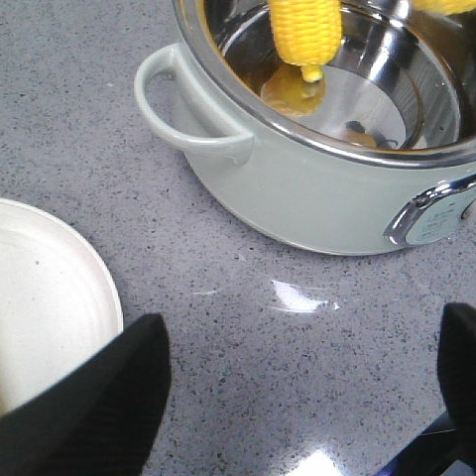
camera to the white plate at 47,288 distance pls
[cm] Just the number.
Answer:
30.2
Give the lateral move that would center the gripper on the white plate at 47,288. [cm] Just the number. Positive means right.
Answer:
-15.3
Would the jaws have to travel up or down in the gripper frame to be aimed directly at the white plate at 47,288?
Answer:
down
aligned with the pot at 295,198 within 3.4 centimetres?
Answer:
Yes
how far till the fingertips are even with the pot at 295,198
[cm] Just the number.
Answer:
15.8
